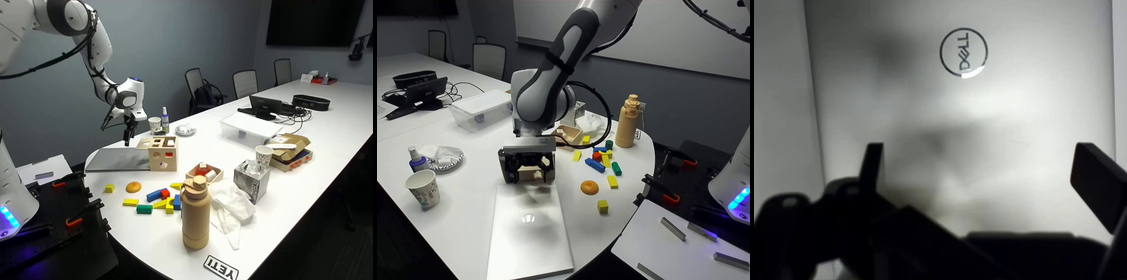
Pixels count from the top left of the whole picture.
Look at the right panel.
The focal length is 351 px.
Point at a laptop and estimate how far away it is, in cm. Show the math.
Pixel: (963, 105)
Edges: (816, 92), (1113, 92)
Span in the image = 1113 - 816 = 297 px
Real span ≈ 21.8 cm
Distance = focal length * real span / span in the image = 351 * 21.8 / 297 = 25.8 cm
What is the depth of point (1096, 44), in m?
0.256
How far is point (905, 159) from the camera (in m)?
0.259
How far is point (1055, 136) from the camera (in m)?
0.263
